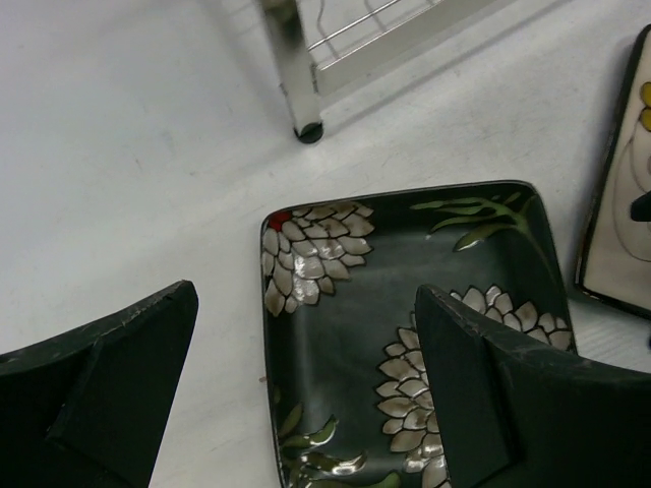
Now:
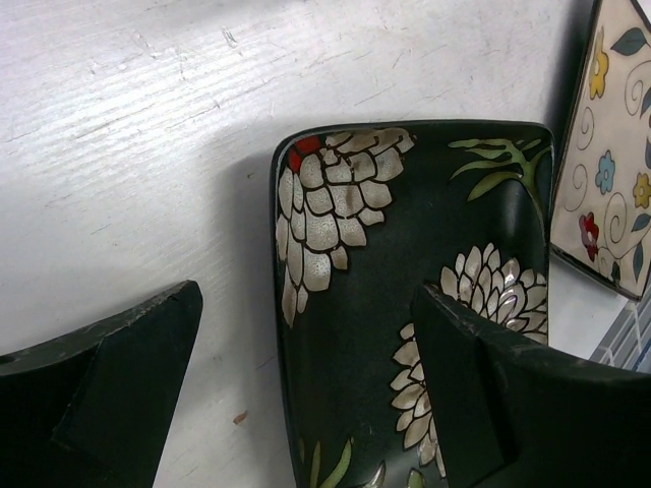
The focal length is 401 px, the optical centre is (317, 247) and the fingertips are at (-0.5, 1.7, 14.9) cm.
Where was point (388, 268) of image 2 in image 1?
[372, 297]
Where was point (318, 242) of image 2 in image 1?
[306, 273]
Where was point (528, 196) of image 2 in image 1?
[528, 243]
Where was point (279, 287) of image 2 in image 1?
[263, 289]
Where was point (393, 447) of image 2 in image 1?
[377, 444]
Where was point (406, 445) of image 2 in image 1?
[392, 449]
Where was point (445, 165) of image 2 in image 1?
[421, 222]
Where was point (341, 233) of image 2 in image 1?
[326, 269]
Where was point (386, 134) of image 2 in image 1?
[339, 206]
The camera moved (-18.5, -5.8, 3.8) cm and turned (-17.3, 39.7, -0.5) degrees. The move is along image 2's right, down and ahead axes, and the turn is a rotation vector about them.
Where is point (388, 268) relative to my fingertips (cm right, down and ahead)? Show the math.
In image 1: (372, 297)
Lens distortion: small
Without the rotation = (372, 297) rotated by (17.3, -39.7, 0.5) degrees = (64, 167)
Disparity in x = 64 - 388 = -324 px
Pixels from centre = 64 - 317 = -253 px
Depth = (focal length * move right - pixels from centre * move ahead) / disparity = (401 * (-18.5) - (-253) * 3.8) / (-324) = (-7418.5 - (-961.4)) / (-324) = -6457.1 / (-324) = 19.9 cm
Right of the camera = (x - centre x) * depth / focal length = (388 - 317) * 19.9 / 401 = 3.5 cm
Down from the camera = (y - centre y) * depth / focal length = (268 - 247) * 19.9 / 401 = 1.0 cm
From the fingertips = (right, down, depth) - fingertips = (3.5, 1.0, 19.9) - (-0.5, 1.7, 14.9) = (4.0, -0.7, 5.0) cm
Between the fingers? no
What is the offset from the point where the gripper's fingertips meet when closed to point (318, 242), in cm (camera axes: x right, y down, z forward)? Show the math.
In image 1: (306, 273)
Lens distortion: small
Without the rotation = (306, 273) rotated by (17.3, -39.7, 0.5) degrees = (-44, 130)
Disparity in x = -44 - 318 = -362 px
Pixels from centre = -44 - 317 = -361 px
Depth = (focal length * move right - pixels from centre * move ahead) / disparity = (401 * (-18.5) - (-361) * 3.8) / (-362) = (-7418.5 - (-1371.8)) / (-362) = -6046.7 / (-362) = 16.7 cm
Right of the camera = (x - centre x) * depth / focal length = (318 - 317) * 16.7 / 401 = 0.0 cm
Down from the camera = (y - centre y) * depth / focal length = (242 - 247) * 16.7 / 401 = -0.2 cm
From the fingertips = (right, down, depth) - fingertips = (0.0, -0.2, 16.7) - (-0.5, 1.7, 14.9) = (0.5, -1.9, 1.8) cm
Between the fingers? no
